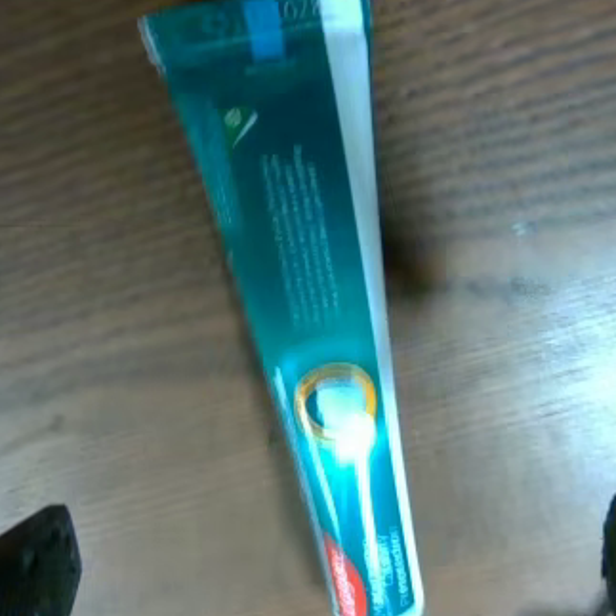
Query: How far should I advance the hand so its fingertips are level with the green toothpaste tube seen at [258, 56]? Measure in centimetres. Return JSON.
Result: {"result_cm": 2.9}
